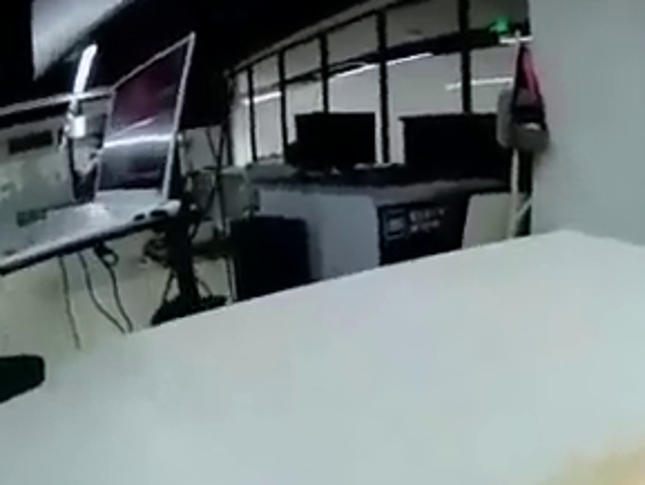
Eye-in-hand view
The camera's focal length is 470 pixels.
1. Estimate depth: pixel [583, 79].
82.6 inches
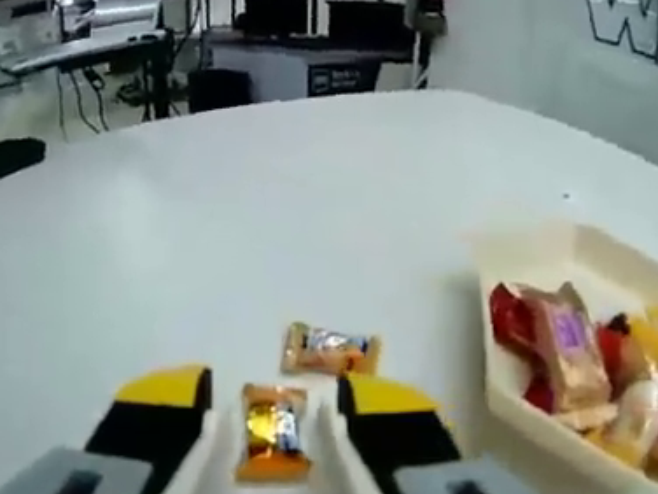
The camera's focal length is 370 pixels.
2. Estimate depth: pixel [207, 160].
14.1 inches
